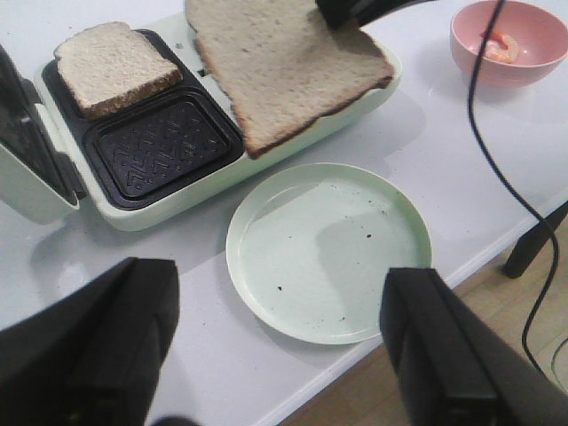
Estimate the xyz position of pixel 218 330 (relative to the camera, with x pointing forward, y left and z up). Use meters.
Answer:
(0.371, 0.056, -0.117)

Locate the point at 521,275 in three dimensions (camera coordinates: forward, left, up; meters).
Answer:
(1.253, -0.676, -0.235)

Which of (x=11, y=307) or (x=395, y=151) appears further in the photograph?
(x=395, y=151)

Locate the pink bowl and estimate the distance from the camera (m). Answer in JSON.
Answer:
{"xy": [532, 72], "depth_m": 0.477}

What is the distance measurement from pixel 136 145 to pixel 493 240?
13.94 inches

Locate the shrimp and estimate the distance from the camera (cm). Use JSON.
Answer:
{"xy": [501, 46], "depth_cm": 56.1}

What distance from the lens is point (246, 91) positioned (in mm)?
255

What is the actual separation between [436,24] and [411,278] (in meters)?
0.605

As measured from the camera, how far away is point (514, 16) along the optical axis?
1.812 feet

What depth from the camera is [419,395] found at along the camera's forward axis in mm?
84

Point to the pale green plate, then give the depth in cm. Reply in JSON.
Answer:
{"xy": [328, 253], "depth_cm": 40.6}

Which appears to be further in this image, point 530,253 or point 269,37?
point 530,253

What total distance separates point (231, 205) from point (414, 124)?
233 millimetres

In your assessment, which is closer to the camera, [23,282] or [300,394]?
[300,394]

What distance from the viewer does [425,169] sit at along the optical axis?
0.468 meters

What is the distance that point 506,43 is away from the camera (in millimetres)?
560

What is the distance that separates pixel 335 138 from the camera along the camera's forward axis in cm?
49.7

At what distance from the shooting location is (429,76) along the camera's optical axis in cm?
55.6

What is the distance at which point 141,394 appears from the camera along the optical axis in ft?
0.276

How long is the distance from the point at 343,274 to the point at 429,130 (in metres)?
0.213
